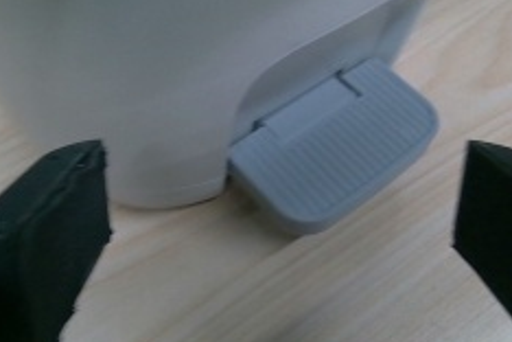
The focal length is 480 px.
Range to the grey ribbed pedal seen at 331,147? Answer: roughly 15.1 cm
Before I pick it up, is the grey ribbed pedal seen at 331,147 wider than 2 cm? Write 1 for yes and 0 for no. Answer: 1
